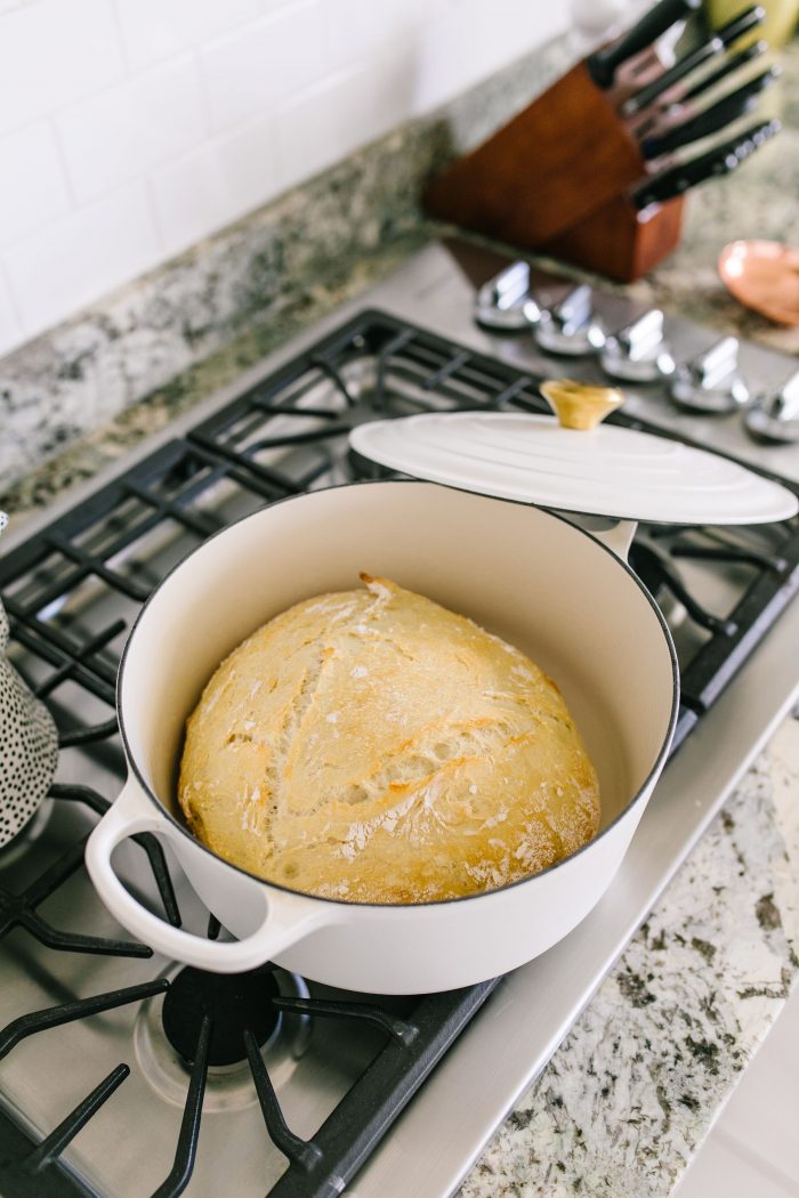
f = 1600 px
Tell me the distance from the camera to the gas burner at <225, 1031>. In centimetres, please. 77.1 centimetres
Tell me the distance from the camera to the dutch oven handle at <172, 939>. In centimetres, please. 65.8 centimetres
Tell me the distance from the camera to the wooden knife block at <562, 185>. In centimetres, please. 124.0 centimetres
